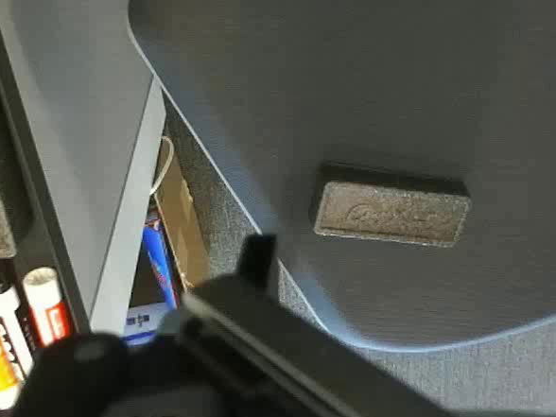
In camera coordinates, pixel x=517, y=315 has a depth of sixty-six centimetres.
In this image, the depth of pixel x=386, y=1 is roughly fifty centimetres.
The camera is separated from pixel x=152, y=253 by one hundred twenty-five centimetres.
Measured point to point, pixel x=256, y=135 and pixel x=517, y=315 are thirty-two centimetres apart.
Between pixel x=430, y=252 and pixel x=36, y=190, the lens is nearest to pixel x=36, y=190.
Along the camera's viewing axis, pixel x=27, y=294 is forty-two centimetres out.
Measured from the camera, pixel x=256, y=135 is fifty-four centimetres away.
